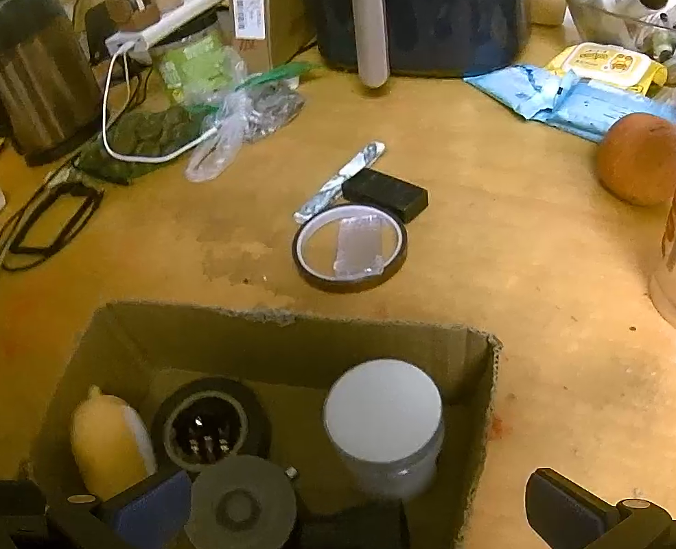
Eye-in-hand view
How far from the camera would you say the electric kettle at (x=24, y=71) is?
0.568 m
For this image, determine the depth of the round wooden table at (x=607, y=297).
0.319 m
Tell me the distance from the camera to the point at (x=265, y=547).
0.208 m
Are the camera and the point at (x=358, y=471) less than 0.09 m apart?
no
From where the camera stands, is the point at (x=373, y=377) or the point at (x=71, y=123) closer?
the point at (x=373, y=377)
